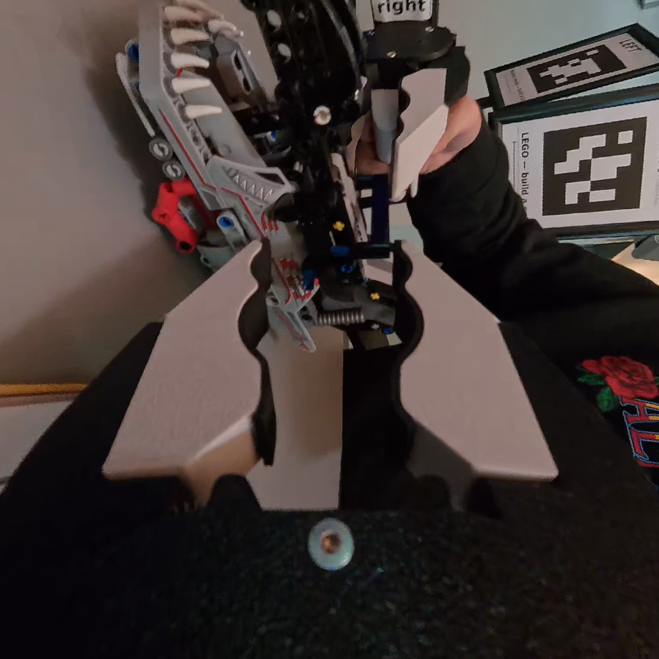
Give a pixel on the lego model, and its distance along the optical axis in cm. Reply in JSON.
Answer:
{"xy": [223, 144], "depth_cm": 12.6}

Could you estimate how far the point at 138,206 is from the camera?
14.5 cm

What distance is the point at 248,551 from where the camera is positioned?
0.053m

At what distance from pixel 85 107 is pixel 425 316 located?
13.3 cm

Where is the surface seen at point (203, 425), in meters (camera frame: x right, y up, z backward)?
(-0.023, -0.017, -0.073)

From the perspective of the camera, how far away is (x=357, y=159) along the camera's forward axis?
281 millimetres

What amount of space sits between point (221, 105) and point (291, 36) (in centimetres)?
3.2

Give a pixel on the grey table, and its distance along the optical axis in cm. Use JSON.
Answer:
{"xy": [4, 76], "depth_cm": 10.0}

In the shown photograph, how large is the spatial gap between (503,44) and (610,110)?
2823 millimetres

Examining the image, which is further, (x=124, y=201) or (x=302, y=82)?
(x=124, y=201)

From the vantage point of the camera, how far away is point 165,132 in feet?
0.380

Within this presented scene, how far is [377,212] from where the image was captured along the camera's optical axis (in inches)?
6.47

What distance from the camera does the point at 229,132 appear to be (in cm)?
12.3

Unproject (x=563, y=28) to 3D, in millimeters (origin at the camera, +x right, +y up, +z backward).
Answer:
(1688, 2183, -2456)

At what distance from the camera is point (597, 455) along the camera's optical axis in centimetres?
6.8

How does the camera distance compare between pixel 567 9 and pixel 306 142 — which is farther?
pixel 567 9

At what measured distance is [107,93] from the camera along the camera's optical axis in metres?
0.130

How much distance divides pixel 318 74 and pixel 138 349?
91mm
